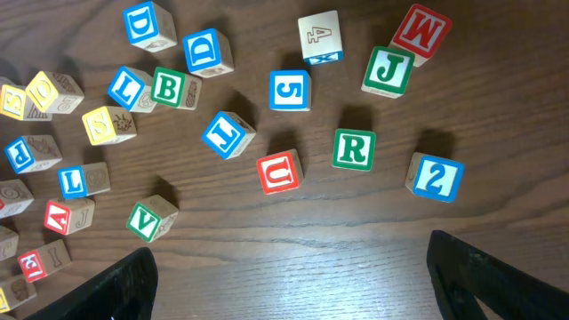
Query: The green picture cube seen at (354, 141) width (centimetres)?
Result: 2.9 centimeters
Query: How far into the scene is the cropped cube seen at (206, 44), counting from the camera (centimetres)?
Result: 23.5 centimeters
